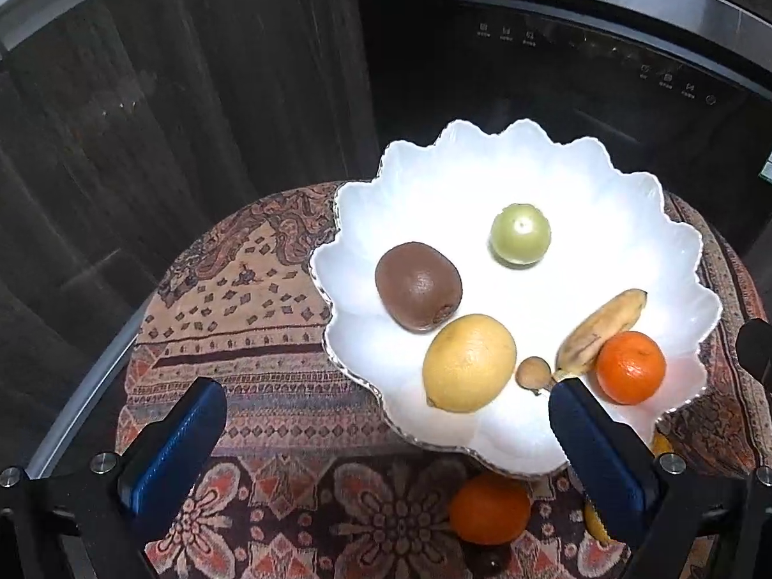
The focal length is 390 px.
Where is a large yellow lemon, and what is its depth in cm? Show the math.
Pixel: (472, 358)
Edge pixels: (439, 407), (497, 321)
Size in the image = sqrt((497 - 439)**2 + (407 - 321)**2) = 104 px
Real size ~ 6.1 cm
Depth = focal length * real size / size in the image = 390 * 6.1 / 104 = 22.9 cm
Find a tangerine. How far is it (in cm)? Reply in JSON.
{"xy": [631, 360], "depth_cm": 20.1}
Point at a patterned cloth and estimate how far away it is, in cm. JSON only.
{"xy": [312, 542], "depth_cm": 20.2}
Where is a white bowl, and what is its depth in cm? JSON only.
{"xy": [440, 193], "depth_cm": 32.3}
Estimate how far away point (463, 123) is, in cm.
32.0
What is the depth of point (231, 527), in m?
0.206
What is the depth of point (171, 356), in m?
0.291
